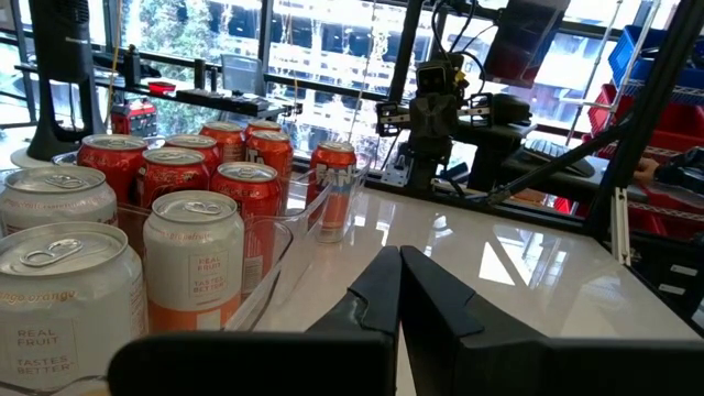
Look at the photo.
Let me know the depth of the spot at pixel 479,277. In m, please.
Looks like 0.513m.
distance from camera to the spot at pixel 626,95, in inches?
Close to 65.7in.
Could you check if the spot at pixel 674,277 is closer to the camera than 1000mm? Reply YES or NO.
YES
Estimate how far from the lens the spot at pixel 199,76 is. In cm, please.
272.3cm or so.
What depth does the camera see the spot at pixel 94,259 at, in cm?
Close to 18.2cm.
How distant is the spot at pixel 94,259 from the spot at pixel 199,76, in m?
Around 2.928m, point to point.
